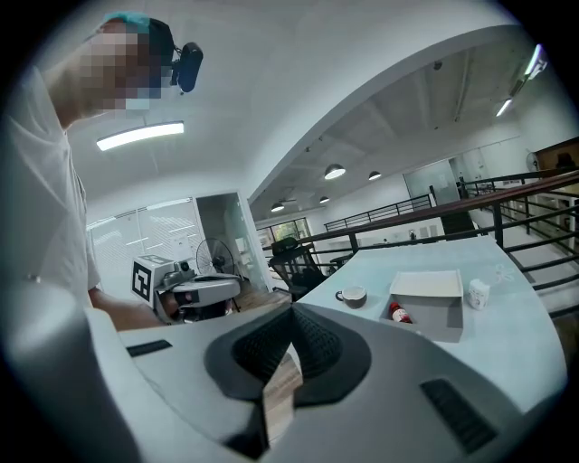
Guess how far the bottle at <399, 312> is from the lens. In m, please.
About 0.322 m.
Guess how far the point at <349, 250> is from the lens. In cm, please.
It's 142.3 cm away.
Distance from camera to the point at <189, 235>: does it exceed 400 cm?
no
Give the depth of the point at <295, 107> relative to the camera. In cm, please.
The point at <295, 107> sits about 138.6 cm away.
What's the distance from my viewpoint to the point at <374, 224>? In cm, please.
That's 113.7 cm.
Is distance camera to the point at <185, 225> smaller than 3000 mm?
yes
